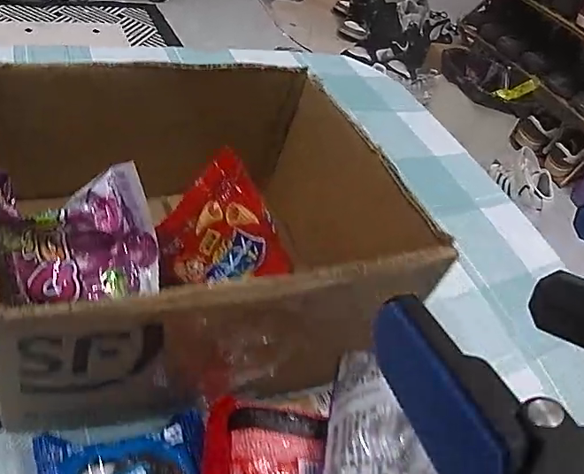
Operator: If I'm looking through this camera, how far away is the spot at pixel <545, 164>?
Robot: About 1.685 m from the camera.
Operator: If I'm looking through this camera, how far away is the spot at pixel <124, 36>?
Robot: About 1.433 m from the camera.
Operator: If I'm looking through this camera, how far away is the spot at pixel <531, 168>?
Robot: About 1.353 m from the camera.
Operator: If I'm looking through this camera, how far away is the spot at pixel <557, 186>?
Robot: About 1.668 m from the camera.
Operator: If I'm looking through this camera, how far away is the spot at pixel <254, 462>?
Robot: About 0.210 m from the camera.
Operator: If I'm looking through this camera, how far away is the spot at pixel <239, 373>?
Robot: About 0.241 m from the camera.
